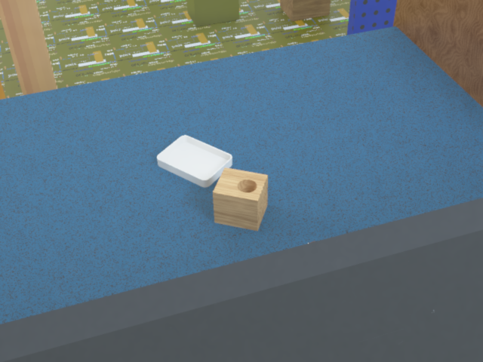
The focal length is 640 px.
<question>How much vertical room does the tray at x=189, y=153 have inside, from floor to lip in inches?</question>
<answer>0.6 in</answer>
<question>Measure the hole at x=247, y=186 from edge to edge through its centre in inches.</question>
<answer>1.2 in</answer>
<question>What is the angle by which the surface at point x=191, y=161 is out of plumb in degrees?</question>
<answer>90 deg</answer>
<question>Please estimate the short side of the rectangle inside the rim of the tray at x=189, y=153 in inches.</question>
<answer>3.1 in</answer>
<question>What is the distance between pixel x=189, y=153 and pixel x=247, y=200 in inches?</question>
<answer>8.8 in</answer>
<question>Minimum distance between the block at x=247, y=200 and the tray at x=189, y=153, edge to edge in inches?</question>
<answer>1.6 in</answer>
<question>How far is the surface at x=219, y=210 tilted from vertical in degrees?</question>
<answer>0 deg</answer>
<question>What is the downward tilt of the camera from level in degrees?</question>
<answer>42 deg</answer>
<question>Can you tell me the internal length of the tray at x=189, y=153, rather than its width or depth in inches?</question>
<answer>4.3 in</answer>
